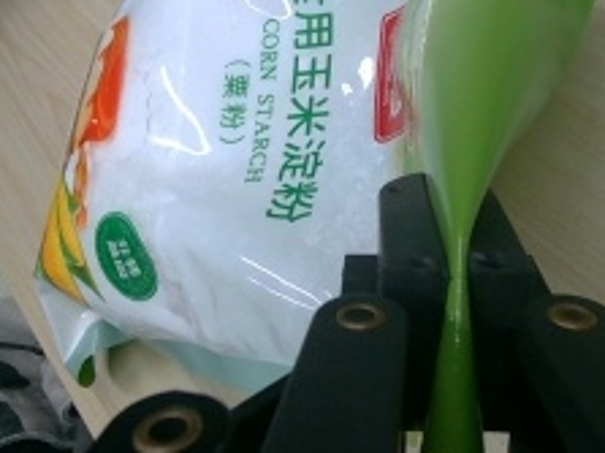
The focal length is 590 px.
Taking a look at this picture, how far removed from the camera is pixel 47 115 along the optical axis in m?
0.29

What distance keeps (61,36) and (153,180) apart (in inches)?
6.97

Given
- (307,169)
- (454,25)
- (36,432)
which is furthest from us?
(36,432)

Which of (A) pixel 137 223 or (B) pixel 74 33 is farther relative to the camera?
(B) pixel 74 33

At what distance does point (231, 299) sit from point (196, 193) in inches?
1.22

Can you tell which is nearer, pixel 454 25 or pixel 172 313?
pixel 454 25

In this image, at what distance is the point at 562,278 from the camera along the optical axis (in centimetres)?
15.3

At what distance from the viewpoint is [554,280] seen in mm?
155

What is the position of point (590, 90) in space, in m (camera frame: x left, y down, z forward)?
(-0.084, -0.040, 0.162)

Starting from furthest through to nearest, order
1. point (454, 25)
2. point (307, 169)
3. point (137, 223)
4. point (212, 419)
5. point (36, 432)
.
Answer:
point (36, 432) > point (137, 223) > point (307, 169) > point (454, 25) > point (212, 419)

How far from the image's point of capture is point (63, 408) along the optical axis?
0.28 meters

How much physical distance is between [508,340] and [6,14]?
338mm

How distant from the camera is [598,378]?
0.06m

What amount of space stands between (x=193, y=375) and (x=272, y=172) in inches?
3.54

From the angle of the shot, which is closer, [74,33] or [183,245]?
[183,245]

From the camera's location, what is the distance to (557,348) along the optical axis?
2.49 inches

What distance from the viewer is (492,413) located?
0.08m

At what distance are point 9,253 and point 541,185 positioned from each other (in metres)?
0.22

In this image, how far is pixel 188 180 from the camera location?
15.8 centimetres

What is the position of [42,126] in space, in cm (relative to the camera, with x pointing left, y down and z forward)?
(11.8, -4.7, 28.5)

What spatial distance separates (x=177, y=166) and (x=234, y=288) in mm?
38

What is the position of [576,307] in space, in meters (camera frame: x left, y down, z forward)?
(-0.034, 0.010, 0.070)

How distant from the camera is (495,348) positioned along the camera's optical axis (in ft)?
0.25
